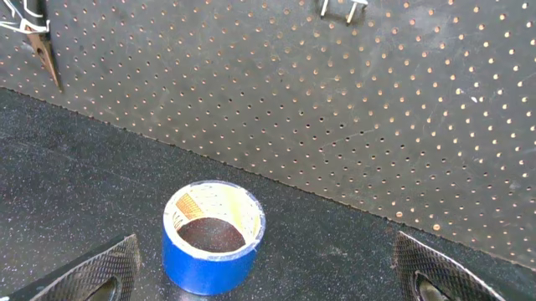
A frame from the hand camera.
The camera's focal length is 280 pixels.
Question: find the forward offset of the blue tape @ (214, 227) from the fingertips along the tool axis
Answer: The blue tape @ (214, 227): 0.145 meters.

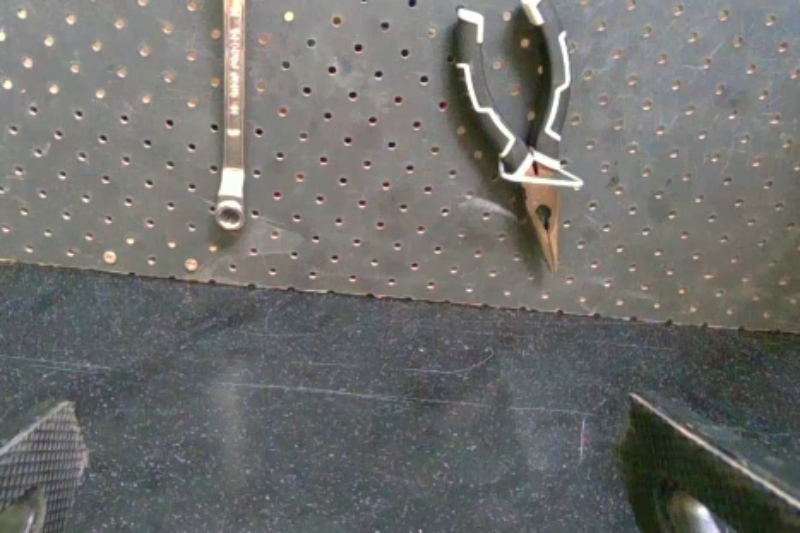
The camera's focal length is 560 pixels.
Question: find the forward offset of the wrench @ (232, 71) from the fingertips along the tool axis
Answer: The wrench @ (232, 71): 0.228 meters.

